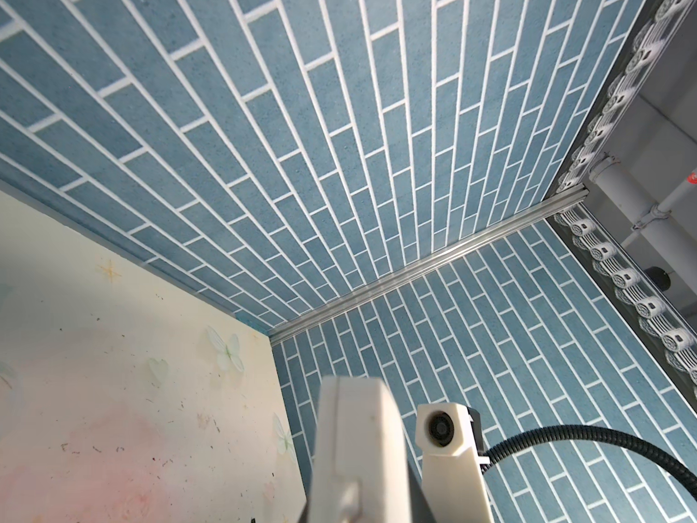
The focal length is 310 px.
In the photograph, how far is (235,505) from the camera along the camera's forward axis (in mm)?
445

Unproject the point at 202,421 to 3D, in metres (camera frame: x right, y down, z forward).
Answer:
(-0.219, 0.227, 0.462)

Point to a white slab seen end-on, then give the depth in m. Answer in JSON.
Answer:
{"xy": [353, 443], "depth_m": 0.053}

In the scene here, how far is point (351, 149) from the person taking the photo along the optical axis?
1.622 ft

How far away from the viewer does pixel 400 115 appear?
0.474 meters

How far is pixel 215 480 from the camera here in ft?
1.419

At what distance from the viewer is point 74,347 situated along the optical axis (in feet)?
1.106

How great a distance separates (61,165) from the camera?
38.2 cm

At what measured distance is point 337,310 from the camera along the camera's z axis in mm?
877

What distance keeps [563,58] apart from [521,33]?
4.37 inches

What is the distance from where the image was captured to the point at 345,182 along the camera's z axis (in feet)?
1.781

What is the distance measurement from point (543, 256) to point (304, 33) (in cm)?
75.4

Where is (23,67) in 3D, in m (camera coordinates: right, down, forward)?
(-0.291, -0.162, 0.311)

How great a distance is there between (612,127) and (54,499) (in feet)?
3.385

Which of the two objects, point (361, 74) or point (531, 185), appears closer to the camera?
point (361, 74)

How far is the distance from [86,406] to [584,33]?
2.534ft

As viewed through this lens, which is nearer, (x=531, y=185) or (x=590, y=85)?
(x=590, y=85)

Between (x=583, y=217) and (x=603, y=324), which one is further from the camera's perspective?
(x=583, y=217)
